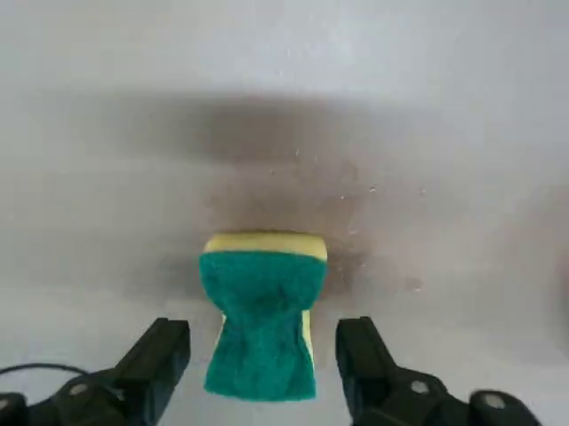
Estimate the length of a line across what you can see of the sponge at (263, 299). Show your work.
Physical span: about 9.6 cm
Endpoints: (263, 232), (263, 400)
Apparent span = 400 - 232 = 168 px
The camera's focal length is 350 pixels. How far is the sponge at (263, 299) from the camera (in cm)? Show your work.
Depth = focal length * physical span / apparent span = 350 * 9.6 / 168 = 20.0 cm
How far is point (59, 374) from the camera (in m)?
0.255
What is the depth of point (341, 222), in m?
0.208
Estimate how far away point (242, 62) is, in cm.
17.7
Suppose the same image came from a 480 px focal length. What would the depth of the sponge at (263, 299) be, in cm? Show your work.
Depth = focal length * physical span / apparent span = 480 * 9.6 / 168 = 27.4 cm
